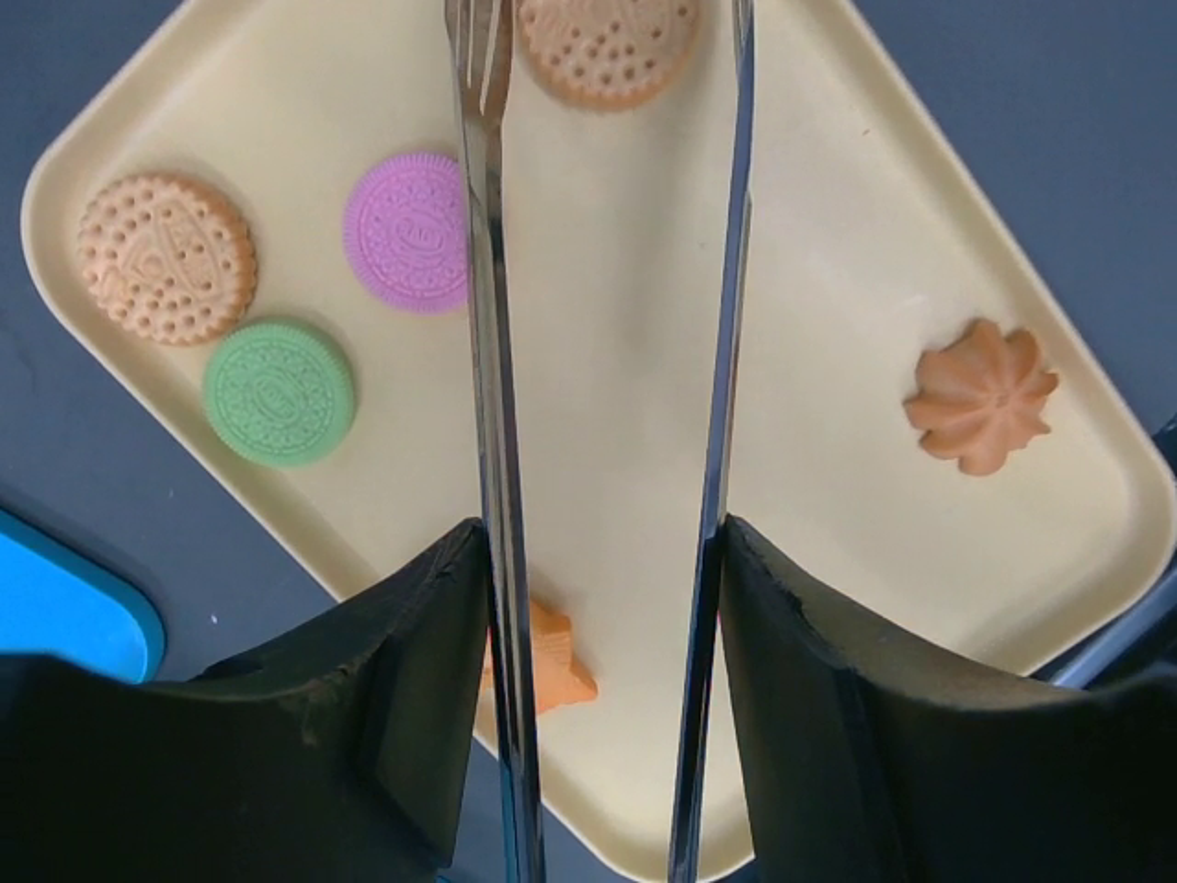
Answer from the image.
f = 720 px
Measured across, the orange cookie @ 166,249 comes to 4.9 centimeters.
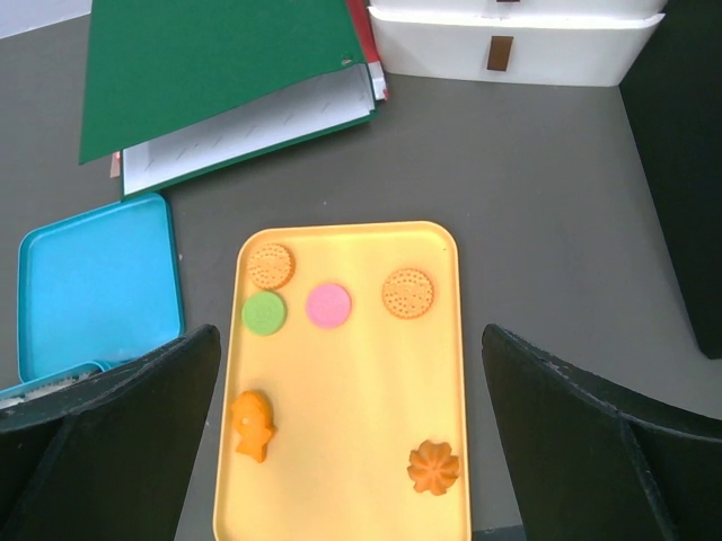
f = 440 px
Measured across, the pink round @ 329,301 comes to 4.4 centimeters.
